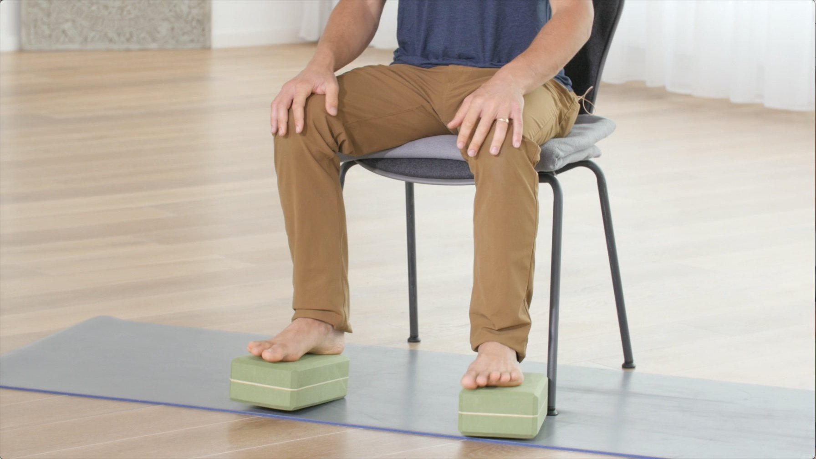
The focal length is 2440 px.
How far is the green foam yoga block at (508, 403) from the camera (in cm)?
420.3
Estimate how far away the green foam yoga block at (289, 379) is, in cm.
432.6
